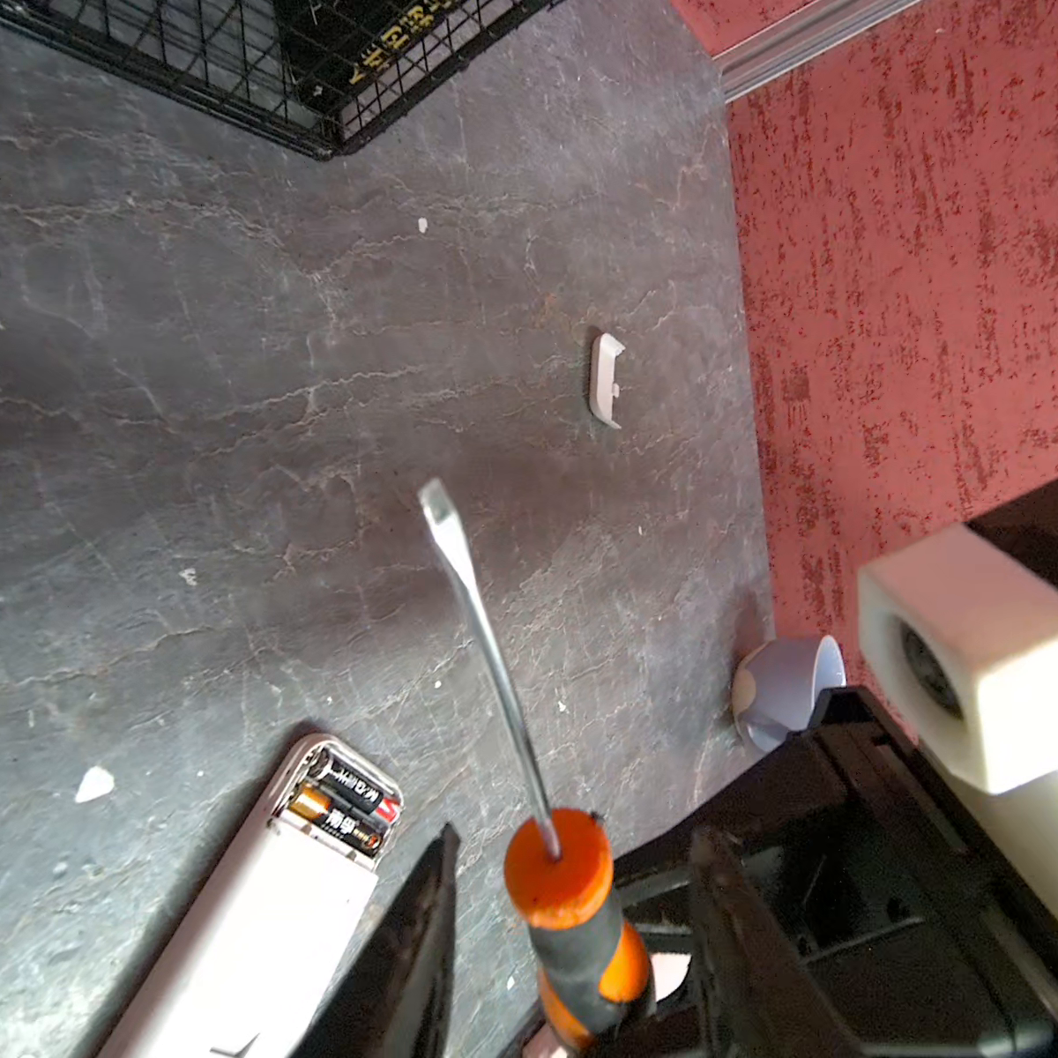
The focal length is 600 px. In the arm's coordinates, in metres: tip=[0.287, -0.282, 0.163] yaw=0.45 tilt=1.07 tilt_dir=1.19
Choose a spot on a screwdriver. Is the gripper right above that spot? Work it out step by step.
Screwdriver: pixel (559, 865)
Where the gripper would land: (163, 758)
Offset right in the image ≈ 0.009 m
Offset up in the image ≈ -0.003 m
Image right, in the arm's axes = (cos(yaw), sin(yaw)) = (cos(0.45), sin(0.45)) = (0.900, 0.435)
Image up, in the arm's axes = (-sin(yaw), cos(yaw)) = (-0.435, 0.900)
Move = offset right · image right + offset up · image up = 0.009 · (0.900, 0.435) + (-0.003) · (-0.435, 0.900) = (0.009, 0.001) m
Target = tip + move = (0.287, -0.282) + (0.009, 0.001) = (0.296, -0.281) m
Length of the move = √(0.009² + 0.001²) = 0.009 m
Lined up (within 0.02 m)? 0.009 < 0.02, so yes
